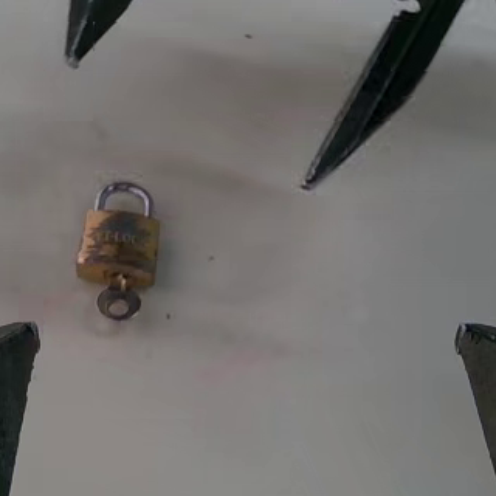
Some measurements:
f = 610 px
the padlock @ (118, 254) span across:
2 centimeters.
camera depth of the padlock @ (118, 254):
18 centimeters.
